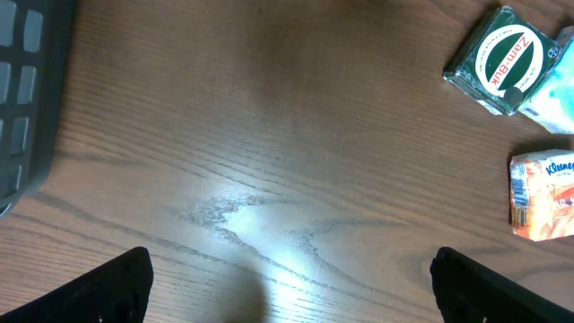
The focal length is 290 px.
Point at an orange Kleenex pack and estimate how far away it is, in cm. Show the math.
Position in the image: (543, 195)
Edges: (541, 151), (541, 240)
Apparent span = 240 − 151 = 89 px
Real span ≈ 7.9 cm
Distance = focal length × real span / apparent span = 290 × 7.9 / 89 = 25.7 cm
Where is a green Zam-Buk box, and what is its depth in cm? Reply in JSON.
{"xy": [502, 61], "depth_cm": 23.1}
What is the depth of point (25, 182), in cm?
22.3
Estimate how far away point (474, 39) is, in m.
0.23
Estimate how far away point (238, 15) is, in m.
0.23
